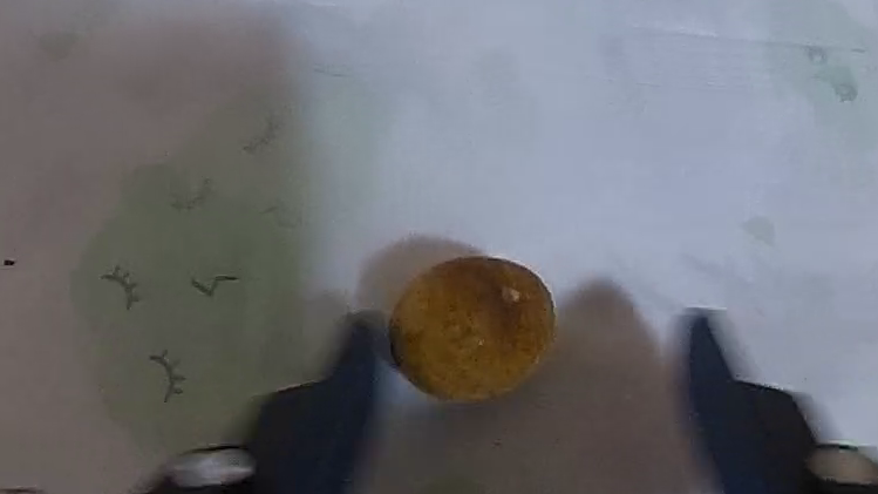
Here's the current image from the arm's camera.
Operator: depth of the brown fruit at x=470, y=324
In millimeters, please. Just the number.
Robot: 111
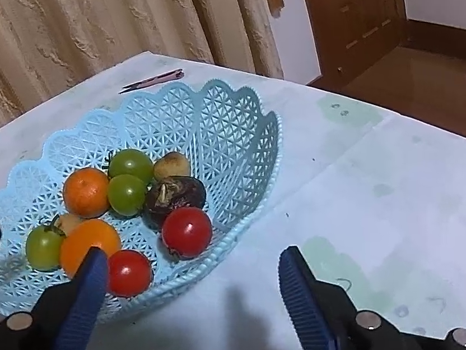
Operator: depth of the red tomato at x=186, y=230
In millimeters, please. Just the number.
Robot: 186
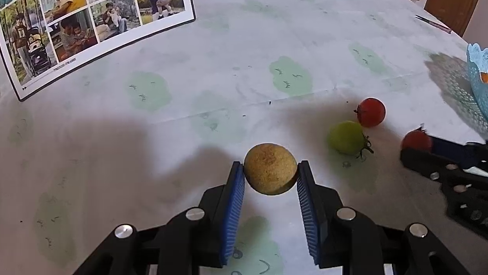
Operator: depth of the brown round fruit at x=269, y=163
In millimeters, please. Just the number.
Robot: 113
